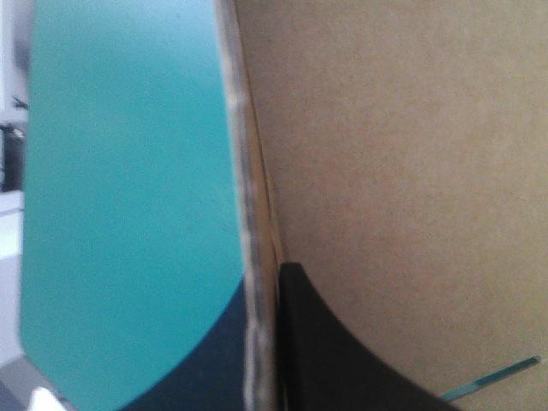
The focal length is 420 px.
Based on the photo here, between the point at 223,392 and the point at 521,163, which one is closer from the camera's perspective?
the point at 223,392

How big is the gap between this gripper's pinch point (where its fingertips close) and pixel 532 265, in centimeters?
18.1

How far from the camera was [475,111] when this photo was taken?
0.23 meters

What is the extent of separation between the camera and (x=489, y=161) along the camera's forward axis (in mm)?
235

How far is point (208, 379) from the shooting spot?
67 mm

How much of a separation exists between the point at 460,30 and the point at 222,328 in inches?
8.53

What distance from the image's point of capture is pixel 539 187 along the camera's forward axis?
8.89 inches

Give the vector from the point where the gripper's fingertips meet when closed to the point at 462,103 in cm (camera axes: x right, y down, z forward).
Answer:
(10.5, -7.7, 11.6)

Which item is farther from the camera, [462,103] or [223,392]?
[462,103]

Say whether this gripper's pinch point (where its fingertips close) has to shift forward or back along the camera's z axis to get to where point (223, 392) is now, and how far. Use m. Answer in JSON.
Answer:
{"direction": "back", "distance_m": 0.057}

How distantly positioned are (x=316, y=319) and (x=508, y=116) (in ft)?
0.64

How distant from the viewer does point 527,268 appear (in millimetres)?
235

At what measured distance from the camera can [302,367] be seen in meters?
0.07

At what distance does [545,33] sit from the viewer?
0.706 feet

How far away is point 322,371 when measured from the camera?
68mm

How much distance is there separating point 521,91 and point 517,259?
0.09 metres

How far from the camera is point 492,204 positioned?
0.24m

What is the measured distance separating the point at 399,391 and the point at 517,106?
21.0 cm

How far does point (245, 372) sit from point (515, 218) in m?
0.21

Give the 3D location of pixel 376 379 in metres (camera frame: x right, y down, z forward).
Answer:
(0.016, 0.030, 0.065)

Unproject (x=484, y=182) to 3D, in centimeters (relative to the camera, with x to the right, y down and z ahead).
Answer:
(11.9, -0.1, 23.8)

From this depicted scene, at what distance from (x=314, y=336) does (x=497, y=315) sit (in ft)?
0.69

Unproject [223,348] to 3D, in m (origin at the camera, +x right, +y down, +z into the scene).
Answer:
(-0.009, 0.030, 0.077)
